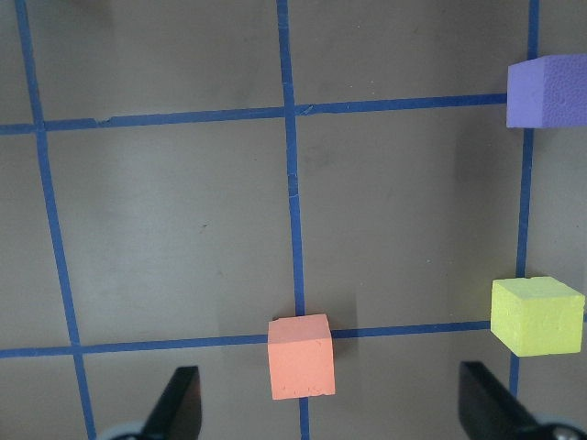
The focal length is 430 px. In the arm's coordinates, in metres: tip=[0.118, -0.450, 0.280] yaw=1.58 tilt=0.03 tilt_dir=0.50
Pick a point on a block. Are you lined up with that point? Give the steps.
Block: pixel (537, 312)
Where the gripper would land: (303, 237)
Gap right in the picture ~ 0.215 m
Gap up in the picture ~ -0.067 m
Picture right, in the arm's axes = (cos(yaw), sin(yaw)) = (cos(1.58), sin(1.58)) = (-0.009, 1.000)
Picture up, in the arm's axes = (-sin(yaw), cos(yaw)) = (-1.000, -0.009)
Move = gap right * picture right + gap up * picture up = 0.215 * (-0.009, 1.000) + (-0.067) * (-1.000, -0.009) = (0.065, 0.216) m
Goal = tip + move = (0.118, -0.450) + (0.065, 0.216) = (0.183, -0.234) m
Distance to move = sqrt(0.065**2 + 0.216**2) = 0.226 m
Lined up (within 0.02 m)? 0.226 >= 0.02, so no
